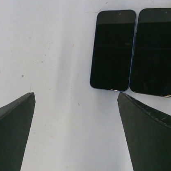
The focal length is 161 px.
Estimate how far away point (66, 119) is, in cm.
31.4
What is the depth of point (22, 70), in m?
0.358
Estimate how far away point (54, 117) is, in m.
0.322
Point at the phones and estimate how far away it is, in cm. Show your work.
Location: (157, 52)
Opposite edges: (151, 94), (163, 8)
Apparent size = √((163 − 151)² + (94 − 8)²) = 87 px
True size ≈ 14.6 cm
Distance = focal length × true size ÷ apparent size = 161 × 14.6 ÷ 87 = 27.0 cm
